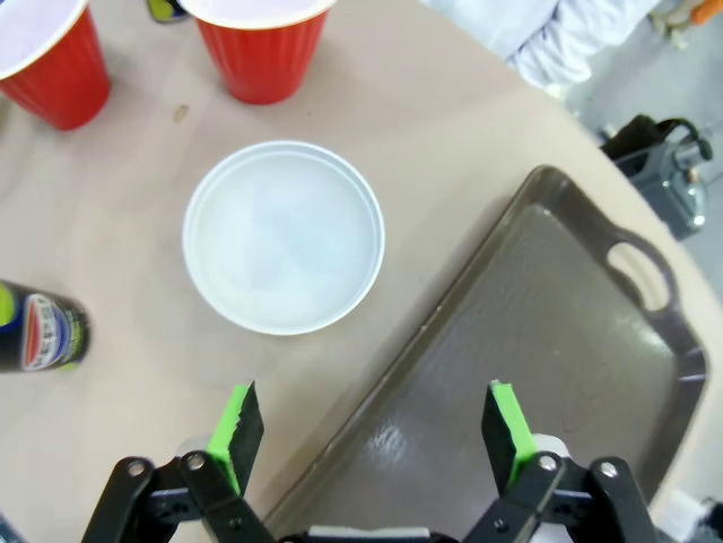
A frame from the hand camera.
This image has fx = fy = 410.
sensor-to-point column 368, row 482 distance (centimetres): 25.4
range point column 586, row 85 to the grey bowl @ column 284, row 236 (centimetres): 184.9
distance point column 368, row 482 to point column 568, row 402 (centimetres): 16.7
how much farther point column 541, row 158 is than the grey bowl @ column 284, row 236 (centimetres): 5.0
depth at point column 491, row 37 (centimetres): 40.7
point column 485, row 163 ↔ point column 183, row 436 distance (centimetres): 29.8
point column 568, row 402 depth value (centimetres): 28.9
